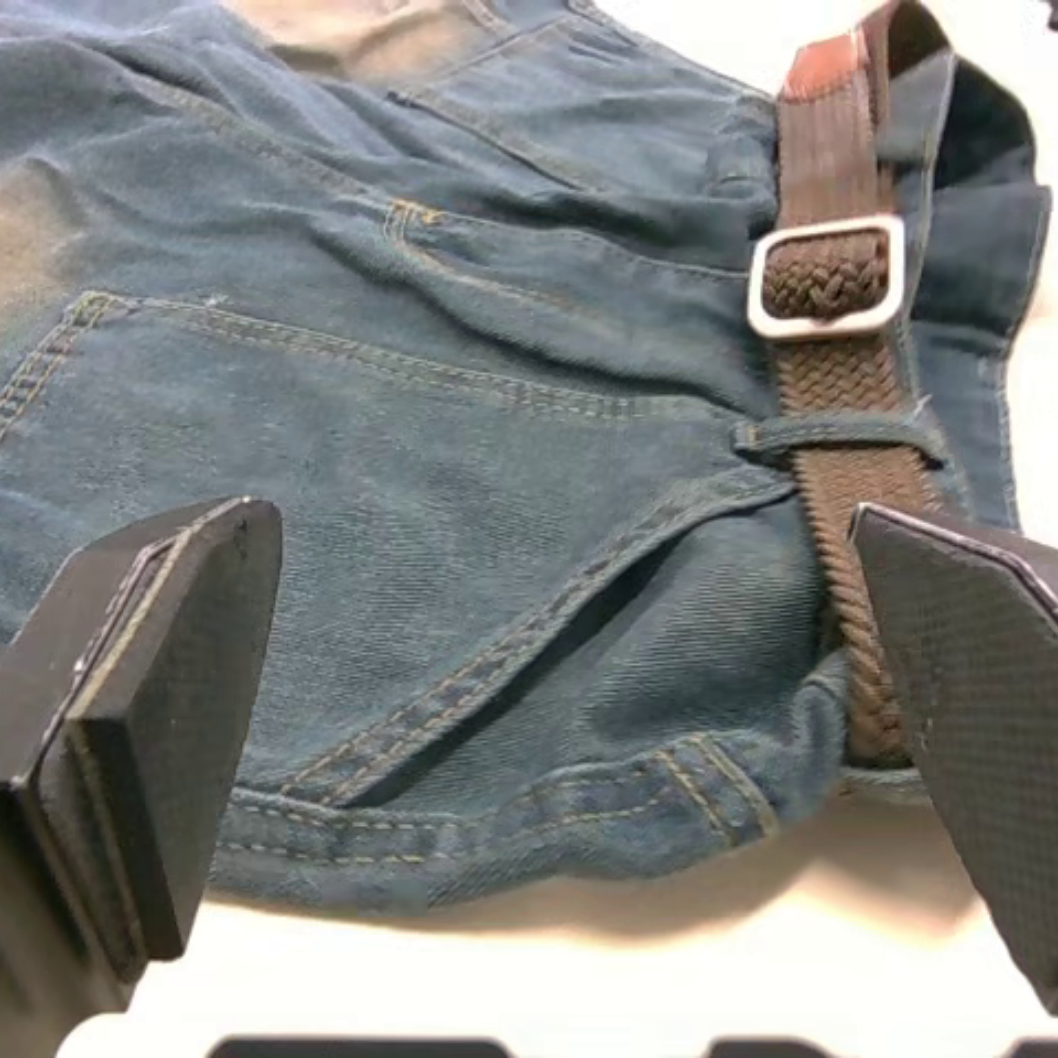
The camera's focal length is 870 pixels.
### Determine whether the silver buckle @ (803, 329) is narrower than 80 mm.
Yep

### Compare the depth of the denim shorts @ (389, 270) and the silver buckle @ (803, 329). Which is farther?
Probably the denim shorts.

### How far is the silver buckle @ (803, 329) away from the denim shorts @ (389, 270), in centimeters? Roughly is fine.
I get 13 cm.

